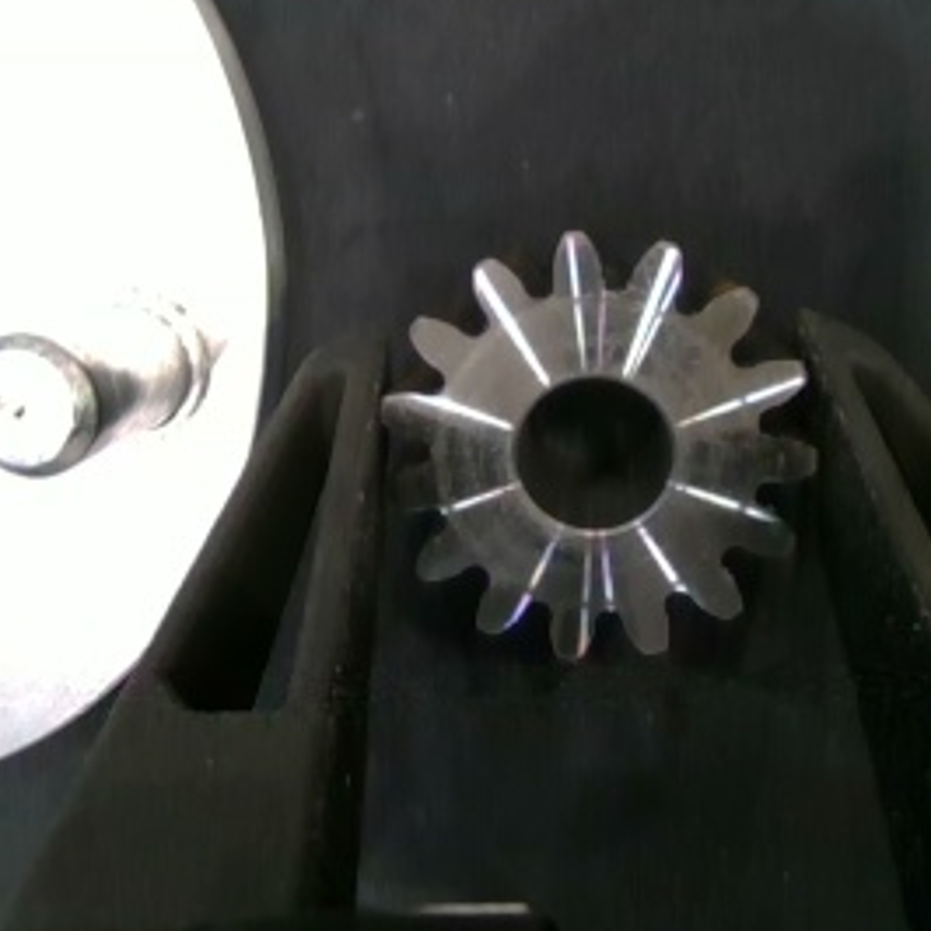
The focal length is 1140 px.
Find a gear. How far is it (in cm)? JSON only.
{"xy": [603, 456], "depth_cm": 13.0}
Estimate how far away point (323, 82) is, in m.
0.13
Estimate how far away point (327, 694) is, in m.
0.08
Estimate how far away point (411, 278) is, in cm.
13.2
